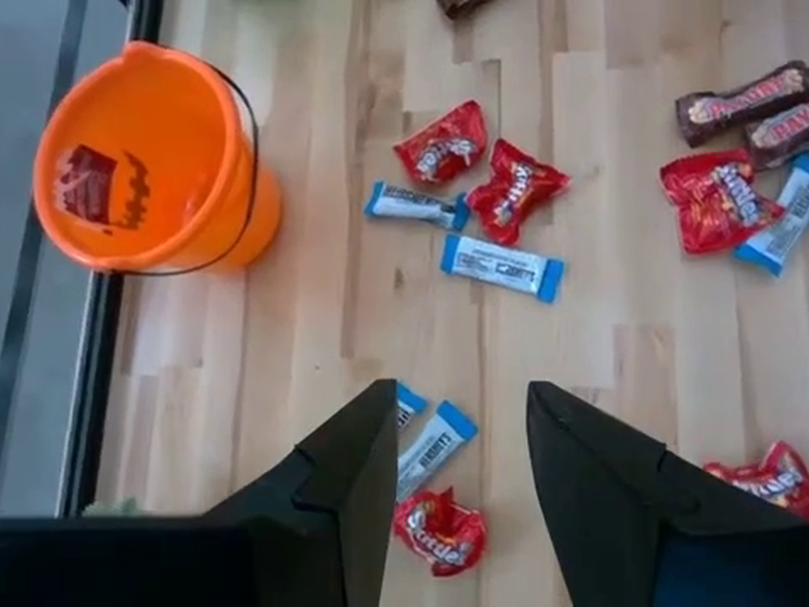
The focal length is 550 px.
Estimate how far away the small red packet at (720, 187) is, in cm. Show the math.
Real size ≈ 6.9 cm
Endpoints: (709, 154), (739, 243)
Size in the image = sqrt((739 - 709)^2 + (243 - 154)^2) = 94 px
Distance from the camera = focal length * real size / size in the image = 550 * 6.9 / 94 = 40.4 cm
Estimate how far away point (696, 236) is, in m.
0.406
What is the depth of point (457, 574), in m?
0.410
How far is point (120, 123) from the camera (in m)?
0.439
